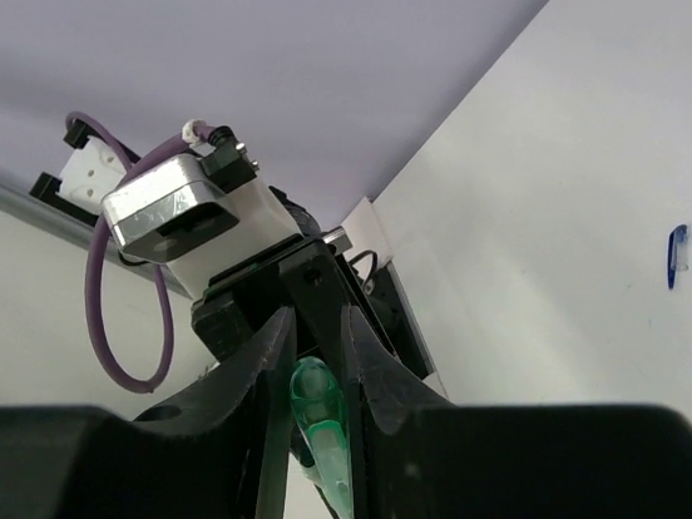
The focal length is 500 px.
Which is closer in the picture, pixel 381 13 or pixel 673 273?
pixel 673 273

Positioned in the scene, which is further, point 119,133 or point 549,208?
point 119,133

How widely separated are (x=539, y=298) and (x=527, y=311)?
0.053 ft

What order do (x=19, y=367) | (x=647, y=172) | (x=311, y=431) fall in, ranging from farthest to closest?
(x=19, y=367) > (x=647, y=172) > (x=311, y=431)

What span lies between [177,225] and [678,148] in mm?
413

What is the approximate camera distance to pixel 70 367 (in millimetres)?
932

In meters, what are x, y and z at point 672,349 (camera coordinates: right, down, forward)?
(0.225, 0.062, 0.343)

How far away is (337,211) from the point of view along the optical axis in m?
0.840

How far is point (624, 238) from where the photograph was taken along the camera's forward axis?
0.411 metres

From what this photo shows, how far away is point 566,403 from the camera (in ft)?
1.263

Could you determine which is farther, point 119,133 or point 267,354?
point 119,133

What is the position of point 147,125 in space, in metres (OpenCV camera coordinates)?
(-0.290, -0.195, 0.713)

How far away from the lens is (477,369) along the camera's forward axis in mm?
472

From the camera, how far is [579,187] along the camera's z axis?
18.72 inches

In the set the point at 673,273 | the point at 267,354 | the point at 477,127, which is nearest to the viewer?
the point at 267,354

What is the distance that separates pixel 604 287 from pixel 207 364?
786 mm

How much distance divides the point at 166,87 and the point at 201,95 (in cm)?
4.9

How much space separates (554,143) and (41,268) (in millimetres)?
785

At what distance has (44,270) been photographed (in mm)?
802

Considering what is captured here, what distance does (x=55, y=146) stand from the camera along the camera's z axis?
2.338ft

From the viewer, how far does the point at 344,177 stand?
31.69 inches

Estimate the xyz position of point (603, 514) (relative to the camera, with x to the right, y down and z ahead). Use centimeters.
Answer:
(1.5, 1.5, 3.0)

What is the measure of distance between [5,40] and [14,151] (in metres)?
0.158
